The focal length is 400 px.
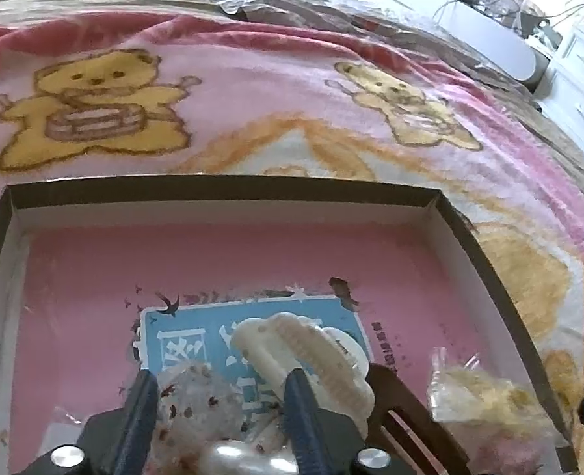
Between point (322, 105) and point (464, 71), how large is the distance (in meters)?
0.565

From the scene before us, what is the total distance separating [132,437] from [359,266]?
0.206 m

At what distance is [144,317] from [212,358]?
0.042m

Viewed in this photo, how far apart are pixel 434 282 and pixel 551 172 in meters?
0.434

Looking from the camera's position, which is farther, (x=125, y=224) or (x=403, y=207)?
(x=403, y=207)

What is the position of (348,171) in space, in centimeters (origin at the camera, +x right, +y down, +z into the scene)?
(5.0, -5.7, 34.4)

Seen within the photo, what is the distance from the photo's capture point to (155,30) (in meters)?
0.443

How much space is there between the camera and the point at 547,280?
0.336 meters

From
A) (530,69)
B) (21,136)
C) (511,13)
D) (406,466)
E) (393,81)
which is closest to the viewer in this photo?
(406,466)

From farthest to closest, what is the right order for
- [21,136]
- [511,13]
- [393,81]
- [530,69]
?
[511,13] > [530,69] > [393,81] > [21,136]

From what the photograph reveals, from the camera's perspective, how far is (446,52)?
78.0 cm

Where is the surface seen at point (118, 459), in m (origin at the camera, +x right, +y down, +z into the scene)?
(-0.035, 0.046, 0.069)

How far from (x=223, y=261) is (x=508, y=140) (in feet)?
1.740

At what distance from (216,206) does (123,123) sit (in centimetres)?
13.8

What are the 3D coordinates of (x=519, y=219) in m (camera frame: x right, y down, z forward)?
(0.255, -0.027, 0.394)

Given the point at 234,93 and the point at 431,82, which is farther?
the point at 431,82

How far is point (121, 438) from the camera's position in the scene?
0.075 meters

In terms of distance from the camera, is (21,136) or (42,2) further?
(42,2)

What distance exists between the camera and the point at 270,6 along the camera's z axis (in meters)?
0.594

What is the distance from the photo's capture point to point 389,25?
30.03 inches

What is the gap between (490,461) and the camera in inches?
6.01

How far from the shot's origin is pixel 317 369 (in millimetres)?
163

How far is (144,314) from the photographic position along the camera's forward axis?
0.196 meters
